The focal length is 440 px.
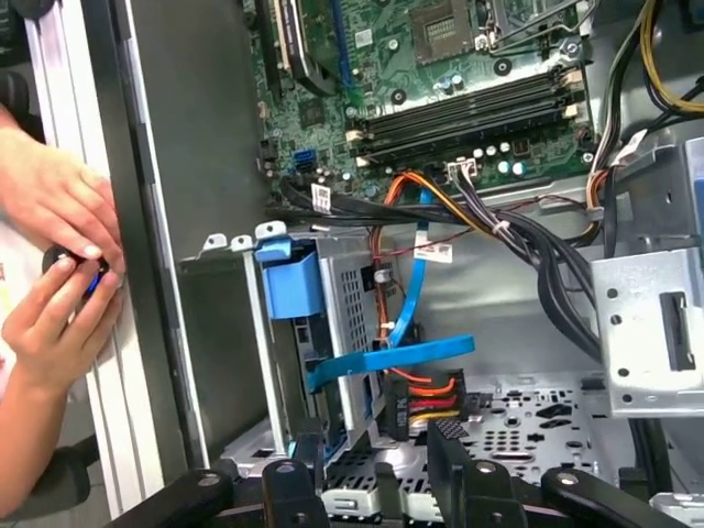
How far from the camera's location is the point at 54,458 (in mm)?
601

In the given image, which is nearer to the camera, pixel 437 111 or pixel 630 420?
pixel 630 420

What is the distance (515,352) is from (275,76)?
0.290 m

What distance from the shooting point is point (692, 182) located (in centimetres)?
14.9

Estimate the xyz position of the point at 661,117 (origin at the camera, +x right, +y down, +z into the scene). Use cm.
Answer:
(19.7, -9.6, 27.3)

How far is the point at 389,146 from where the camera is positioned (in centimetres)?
32.2

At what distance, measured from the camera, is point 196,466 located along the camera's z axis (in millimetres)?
229

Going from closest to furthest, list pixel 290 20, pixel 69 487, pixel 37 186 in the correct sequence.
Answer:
pixel 290 20 → pixel 37 186 → pixel 69 487

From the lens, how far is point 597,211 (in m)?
0.258

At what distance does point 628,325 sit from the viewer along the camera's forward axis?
0.524ft

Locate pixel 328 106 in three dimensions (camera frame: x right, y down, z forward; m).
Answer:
(-0.017, -0.130, 0.347)

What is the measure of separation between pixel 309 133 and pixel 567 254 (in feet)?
0.715

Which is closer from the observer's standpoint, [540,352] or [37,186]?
[540,352]

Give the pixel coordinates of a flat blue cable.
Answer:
[395,358]

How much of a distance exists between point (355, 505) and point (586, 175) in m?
0.251

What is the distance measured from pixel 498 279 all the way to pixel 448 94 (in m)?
0.141

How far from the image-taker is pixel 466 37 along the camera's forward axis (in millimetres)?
305

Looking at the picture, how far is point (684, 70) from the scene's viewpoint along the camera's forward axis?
27.0 cm
